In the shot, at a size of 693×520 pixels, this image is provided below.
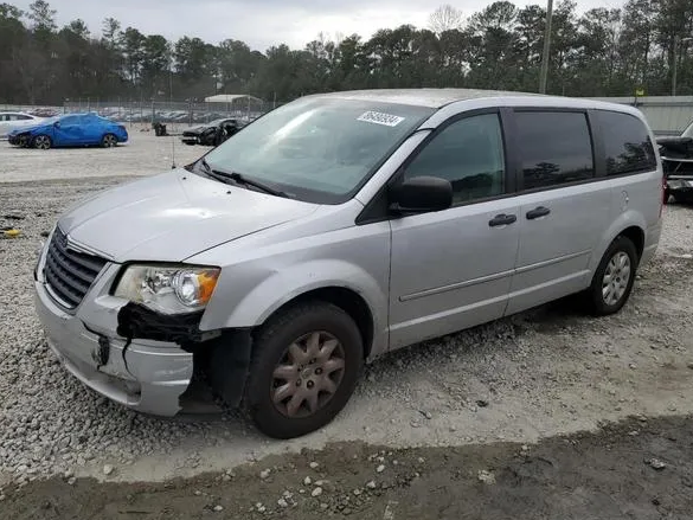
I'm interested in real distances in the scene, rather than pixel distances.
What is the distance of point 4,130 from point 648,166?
29716 millimetres

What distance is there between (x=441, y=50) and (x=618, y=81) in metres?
28.9

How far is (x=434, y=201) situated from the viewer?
3.49 meters

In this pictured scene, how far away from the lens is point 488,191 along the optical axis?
4.19 meters

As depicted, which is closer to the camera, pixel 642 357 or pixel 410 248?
pixel 410 248

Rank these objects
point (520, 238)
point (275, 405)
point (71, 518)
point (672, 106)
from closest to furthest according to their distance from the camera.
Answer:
point (71, 518), point (275, 405), point (520, 238), point (672, 106)

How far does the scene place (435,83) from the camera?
62.2 m

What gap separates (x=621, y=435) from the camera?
3.71 meters

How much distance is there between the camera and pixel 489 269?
4.19 meters

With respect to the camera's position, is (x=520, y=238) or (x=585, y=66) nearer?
(x=520, y=238)

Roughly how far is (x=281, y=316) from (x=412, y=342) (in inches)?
41.5

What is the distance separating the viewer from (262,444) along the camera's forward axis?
341 cm

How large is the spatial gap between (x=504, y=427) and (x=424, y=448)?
22.0 inches

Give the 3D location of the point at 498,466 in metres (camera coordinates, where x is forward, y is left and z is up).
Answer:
(3.36, -0.78, -1.06)

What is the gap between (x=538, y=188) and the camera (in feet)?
14.8

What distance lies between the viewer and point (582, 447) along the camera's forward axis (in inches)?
140

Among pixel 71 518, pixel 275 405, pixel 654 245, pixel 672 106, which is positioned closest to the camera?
pixel 71 518

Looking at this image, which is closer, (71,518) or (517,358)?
(71,518)

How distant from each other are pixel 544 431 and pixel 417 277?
1132 mm

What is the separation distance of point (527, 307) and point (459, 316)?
804mm

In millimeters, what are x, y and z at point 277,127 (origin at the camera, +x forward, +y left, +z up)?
(4556, 474, 915)

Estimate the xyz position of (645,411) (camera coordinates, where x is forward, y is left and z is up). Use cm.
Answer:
(401, -183, -93)

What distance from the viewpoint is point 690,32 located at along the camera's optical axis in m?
52.6
